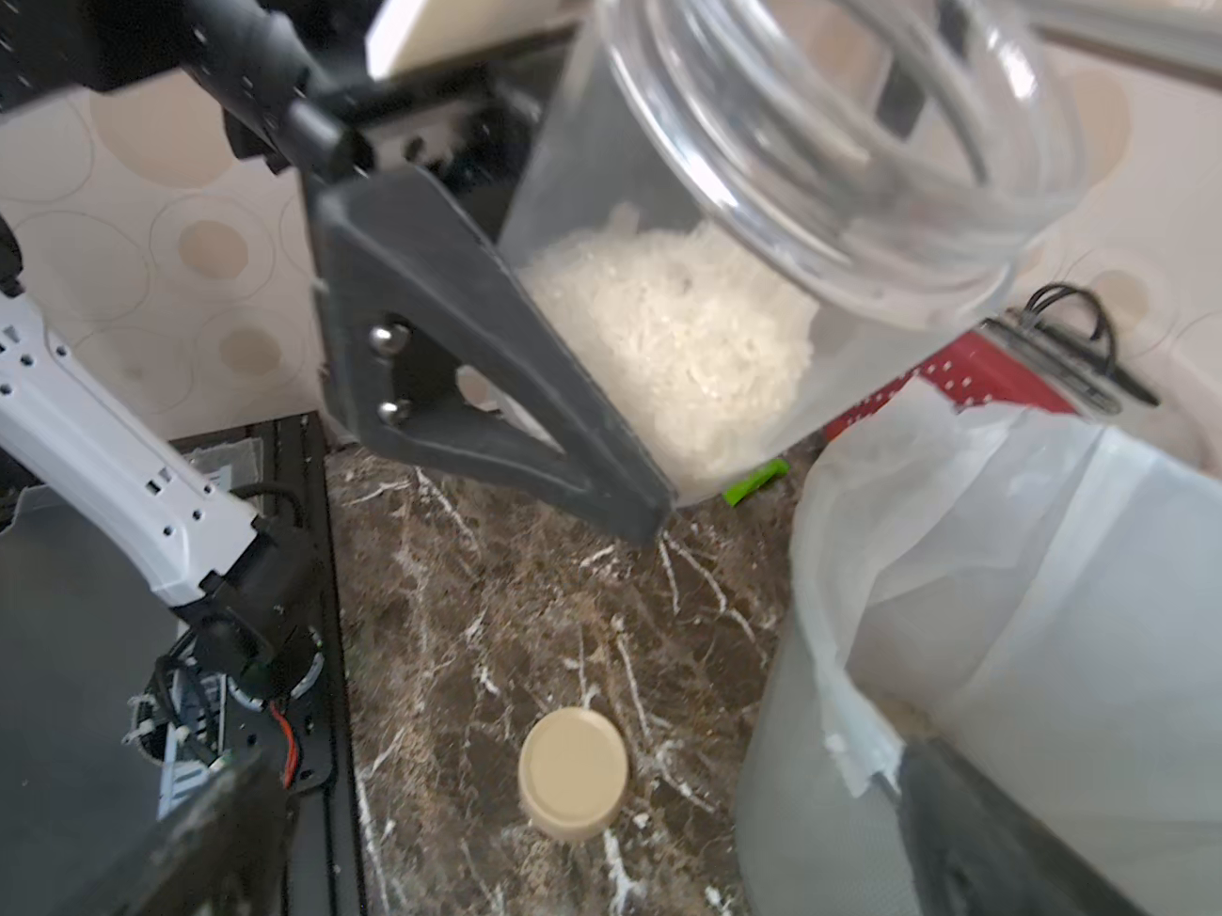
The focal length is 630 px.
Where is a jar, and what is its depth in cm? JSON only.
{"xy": [810, 149], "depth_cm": 7.9}
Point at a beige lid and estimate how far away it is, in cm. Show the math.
Location: (571, 760)
Endpoints: (519, 774), (627, 774)
Apparent size = 627 − 519 = 108 px
Physical size ≈ 7.9 cm
Depth = focal length × physical size ÷ apparent size = 630 × 7.9 ÷ 108 = 46.1 cm
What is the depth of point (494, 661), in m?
0.542
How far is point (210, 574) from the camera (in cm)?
41.8
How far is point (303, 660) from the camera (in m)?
0.503
